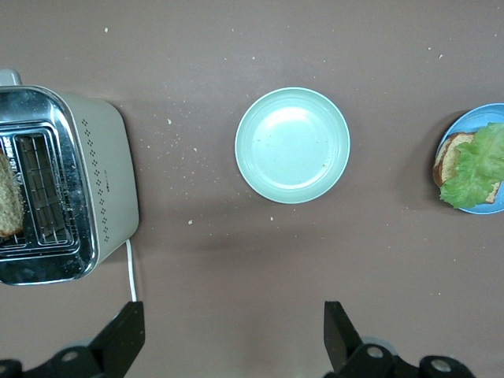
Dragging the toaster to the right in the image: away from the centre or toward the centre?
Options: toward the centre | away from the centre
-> toward the centre
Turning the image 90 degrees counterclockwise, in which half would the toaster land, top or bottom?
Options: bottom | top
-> bottom
